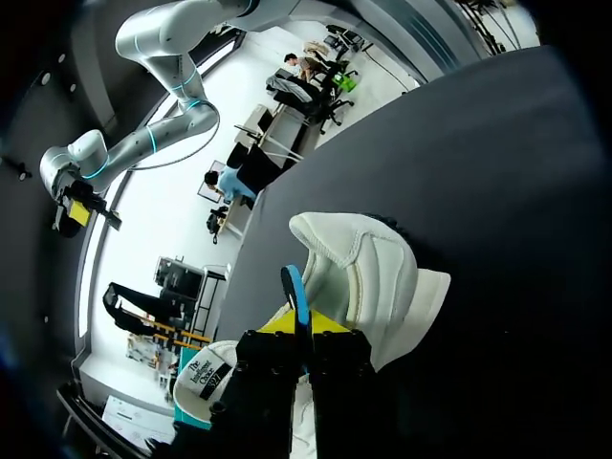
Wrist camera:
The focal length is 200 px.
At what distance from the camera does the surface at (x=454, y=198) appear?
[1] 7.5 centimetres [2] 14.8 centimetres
2
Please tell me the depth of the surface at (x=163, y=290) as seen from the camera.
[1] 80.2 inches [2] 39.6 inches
1
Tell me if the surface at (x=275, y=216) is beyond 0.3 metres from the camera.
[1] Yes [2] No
1
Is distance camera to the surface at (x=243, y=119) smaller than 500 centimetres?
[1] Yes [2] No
1
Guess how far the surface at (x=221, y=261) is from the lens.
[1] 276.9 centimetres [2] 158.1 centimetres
1
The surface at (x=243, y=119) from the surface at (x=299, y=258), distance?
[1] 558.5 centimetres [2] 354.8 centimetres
2
